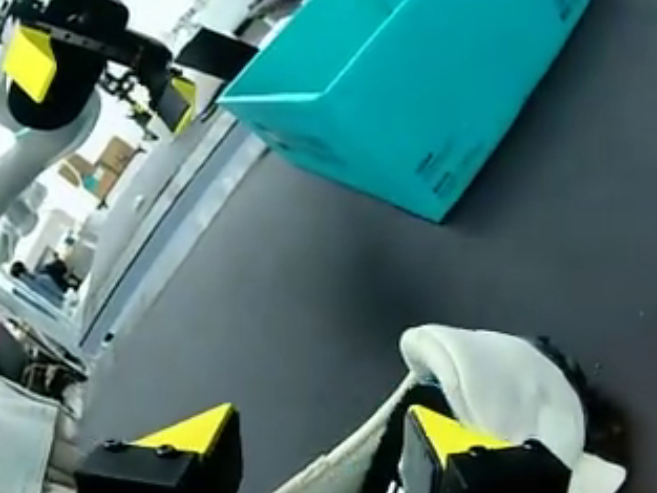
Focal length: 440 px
Between the spot at (43, 103) and the spot at (139, 223), the greater distance from the camera belongs to the spot at (139, 223).
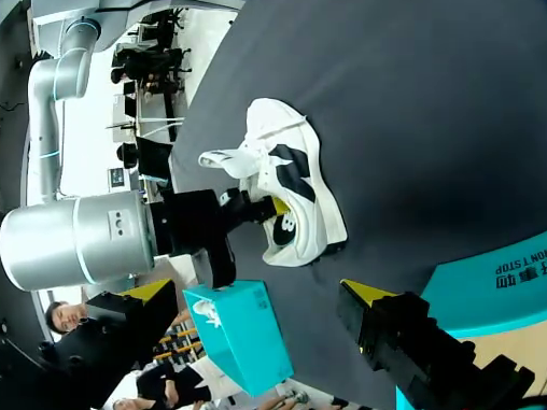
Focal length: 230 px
Between the spot at (415, 175) and the spot at (257, 104), the greater distance from the camera belongs to the spot at (257, 104).
